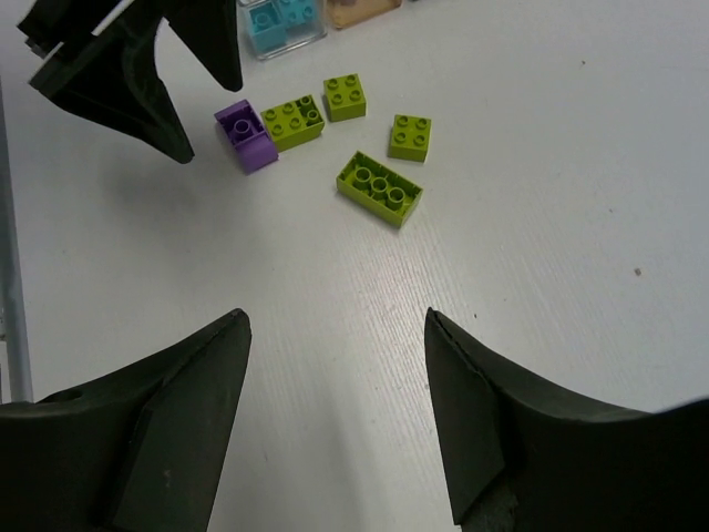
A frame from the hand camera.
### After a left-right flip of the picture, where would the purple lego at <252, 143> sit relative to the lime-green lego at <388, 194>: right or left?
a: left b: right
b

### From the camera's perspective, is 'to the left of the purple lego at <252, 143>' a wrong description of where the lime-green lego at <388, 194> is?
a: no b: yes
b

